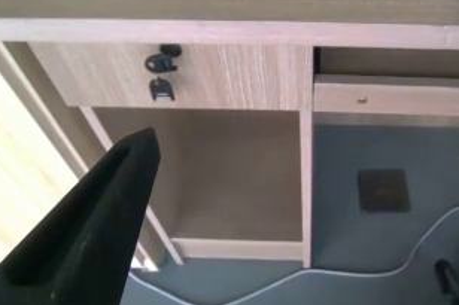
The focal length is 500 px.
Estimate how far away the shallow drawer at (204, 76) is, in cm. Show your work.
Actual size ≈ 28.0 cm
Edges: (47, 74), (308, 78)
Apparent size = sqrt((308 - 47)^2 + (78 - 74)^2) = 261 px
Depth = focal length * actual size / apparent size = 500 * 28.0 / 261 = 53.6 cm
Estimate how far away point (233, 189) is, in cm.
100.8
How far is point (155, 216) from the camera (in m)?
0.868
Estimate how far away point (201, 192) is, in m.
1.005
